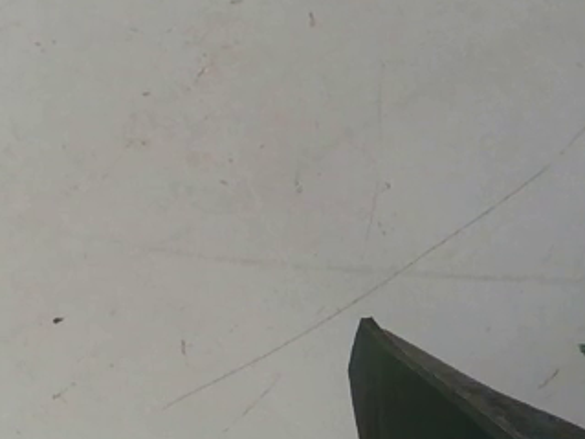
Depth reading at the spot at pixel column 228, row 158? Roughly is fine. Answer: 36 cm.
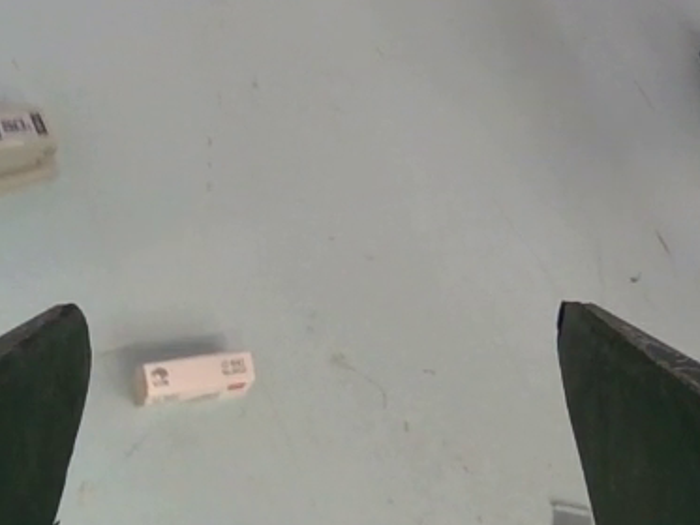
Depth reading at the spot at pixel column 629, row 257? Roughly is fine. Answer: 58 cm.
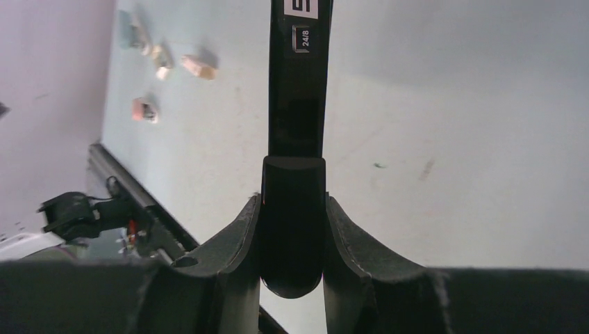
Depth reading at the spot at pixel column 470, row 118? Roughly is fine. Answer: 25 cm.
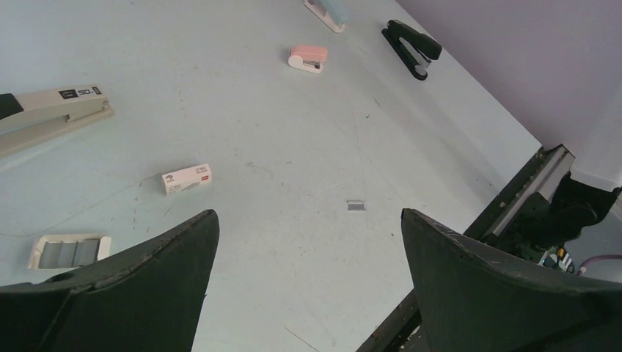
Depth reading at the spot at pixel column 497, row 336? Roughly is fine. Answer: 7 cm.
